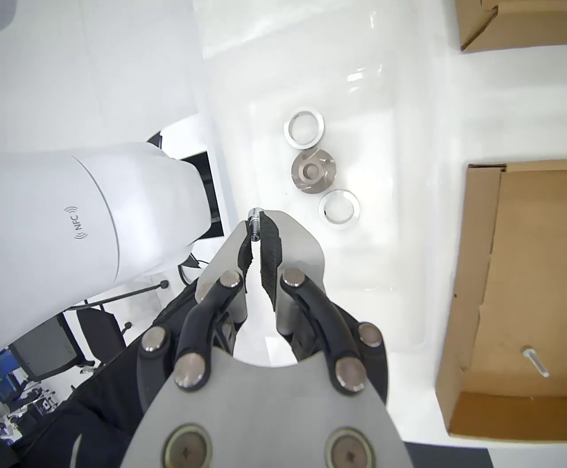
Tell me which of point (178, 199) and point (449, 382) sits nearer to the lens. Answer in a sentence. Comparing point (178, 199) and point (449, 382), the smaller distance from the camera belongs to point (449, 382).
From where this photo was taken, how far away is point (320, 20)? [mm] No need to be exact. Tell me briefly. The distance from the camera to point (320, 20) is 227 millimetres.
Is point (319, 291) or is point (372, 223) the farther one from the camera? Answer in a sentence. Depth comparison of point (319, 291) and point (372, 223): the farther is point (372, 223).
Estimate depth: point (400, 228). [mm] No need to be exact. Answer in a sentence. Relative to the camera, point (400, 228) sits at a depth of 256 millimetres.
depth from camera for point (425, 254)
[mm] No need to be exact. Tell me briefly. The camera sees point (425, 254) at a depth of 252 millimetres.
Work out how far point (425, 254) is from point (178, 199). [mm] No need to be exact. Tell me briefly. The distance of point (425, 254) from point (178, 199) is about 364 millimetres.
